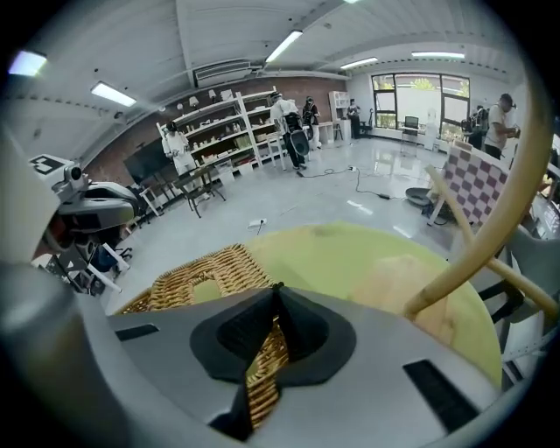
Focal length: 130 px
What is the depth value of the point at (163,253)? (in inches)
58.7 inches

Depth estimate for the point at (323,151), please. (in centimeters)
328.0 centimeters

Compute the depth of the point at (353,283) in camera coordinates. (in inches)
6.3 inches

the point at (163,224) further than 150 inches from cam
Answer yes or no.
no

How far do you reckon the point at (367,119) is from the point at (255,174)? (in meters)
4.813 meters

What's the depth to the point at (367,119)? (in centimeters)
367.9 centimeters

